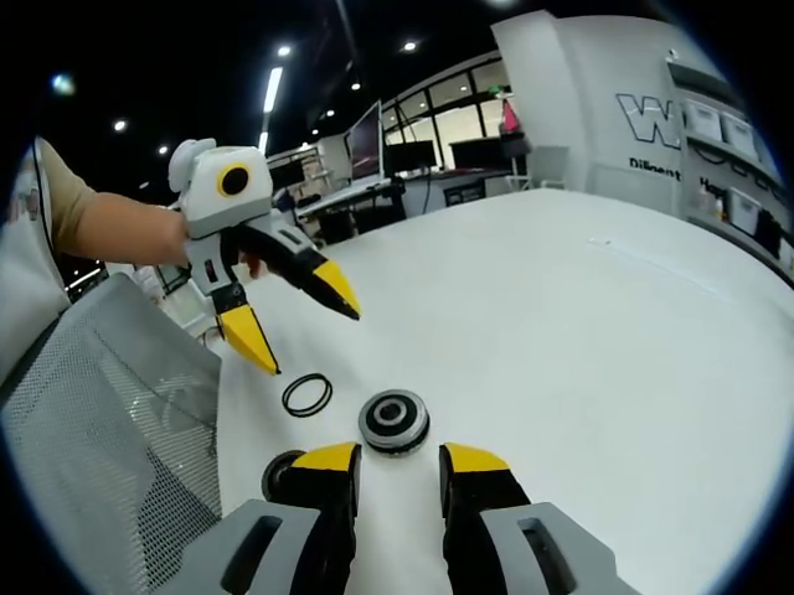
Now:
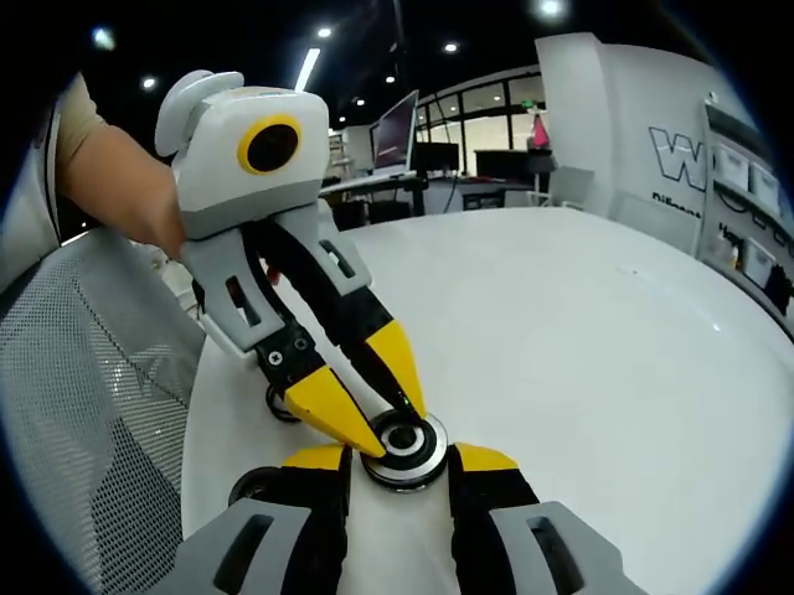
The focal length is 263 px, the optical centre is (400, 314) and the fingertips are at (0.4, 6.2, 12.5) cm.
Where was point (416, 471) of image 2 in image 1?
[401, 436]
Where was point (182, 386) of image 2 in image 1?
[206, 408]
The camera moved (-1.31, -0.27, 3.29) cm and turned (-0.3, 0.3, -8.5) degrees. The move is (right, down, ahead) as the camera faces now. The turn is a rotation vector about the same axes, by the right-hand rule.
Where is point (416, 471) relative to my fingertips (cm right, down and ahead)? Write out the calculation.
In image 1: (401, 436)
Lens distortion: too large to triangulate
Estimated depth: about 9.8 cm
Right of the camera: about 0.7 cm
Down from the camera: about 6.8 cm
From the fingertips = (right, down, depth) - fingertips = (0.7, 6.8, 9.8) - (0.4, 6.2, 12.5) = (0.3, 0.6, -2.7) cm
Would closing now pinch that exact spot? maybe
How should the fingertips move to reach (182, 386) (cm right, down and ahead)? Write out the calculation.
In image 1: (206, 408)
Lens distortion: too large to triangulate
Estimated depth: about 21.4 cm
Right of the camera: about -24.7 cm
Down from the camera: about 8.2 cm
From the fingertips = (right, down, depth) - fingertips = (-24.7, 8.2, 21.4) - (0.4, 6.2, 12.5) = (-25.1, 2.0, 8.9) cm
Would closing now pinch that exact spot? no
